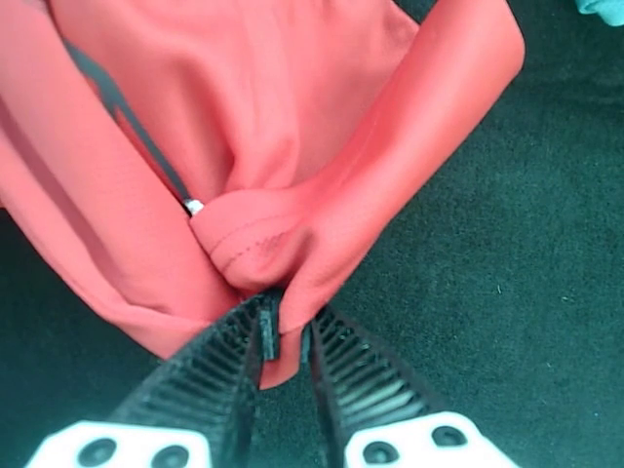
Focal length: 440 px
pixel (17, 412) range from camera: 17 centimeters
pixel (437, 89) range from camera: 11 centimeters
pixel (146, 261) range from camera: 13 centimeters
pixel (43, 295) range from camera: 17 centimeters
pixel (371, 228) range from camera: 12 centimeters
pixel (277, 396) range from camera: 17 centimeters
